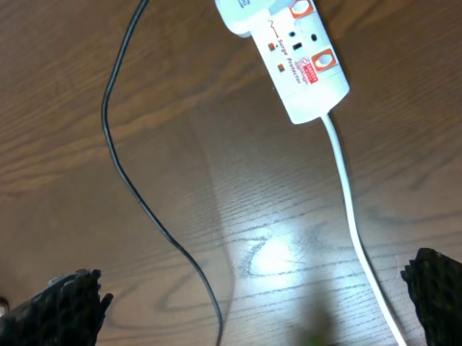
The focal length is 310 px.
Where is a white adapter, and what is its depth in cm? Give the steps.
Position in the image: (282, 23)
Opposite edges: (264, 61), (321, 23)
Apparent size = sqrt((321 - 264)**2 + (61 - 23)**2) = 69 px
True size ~ 6.5 cm
Distance = focal length * true size / apparent size = 310 * 6.5 / 69 = 29.2 cm
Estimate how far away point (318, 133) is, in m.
0.344
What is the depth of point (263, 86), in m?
0.343
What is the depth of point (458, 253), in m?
0.346
